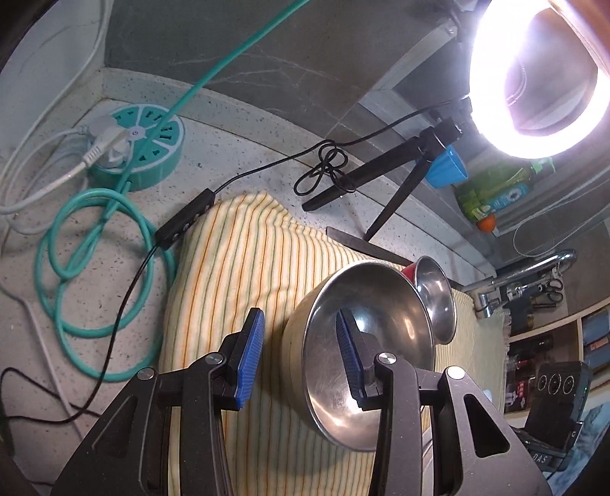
- Please tell me whether the large round stainless steel bowl near column 398, row 317 or the speckled stone bench near column 236, row 152 is farther from the camera.
- That's the speckled stone bench.
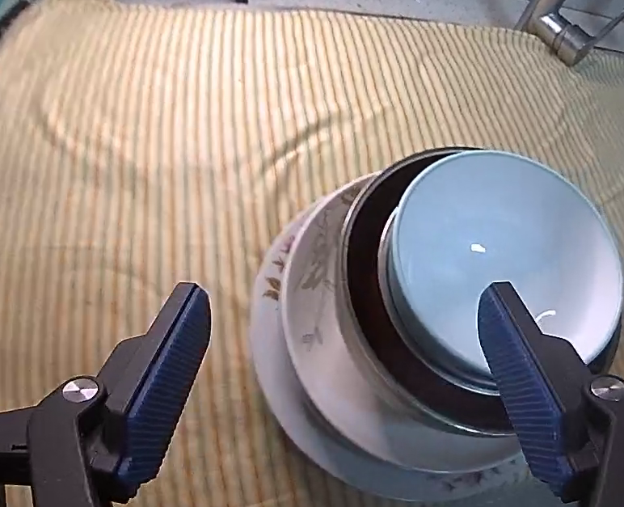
- Please tell me whether the white bowl near column 309, row 294 or the dark-lined metal bowl near column 367, row 261 is farther from the camera.
- That's the white bowl.
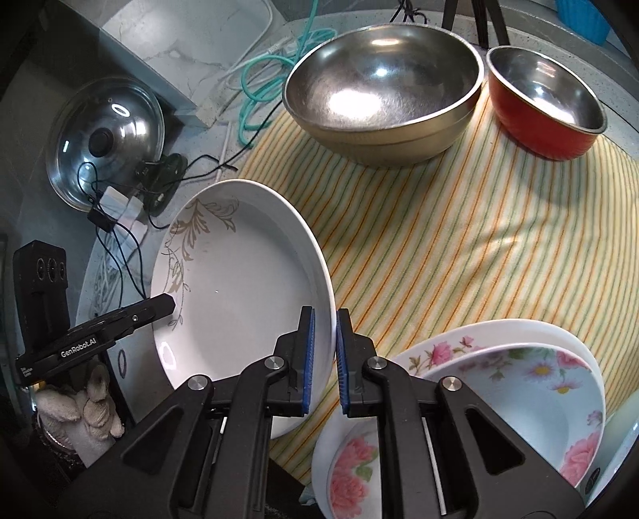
- Please tell me whether the striped cloth near column 459, row 248 or the large steel bowl near column 383, row 92 is farther from the camera.
- That's the large steel bowl.
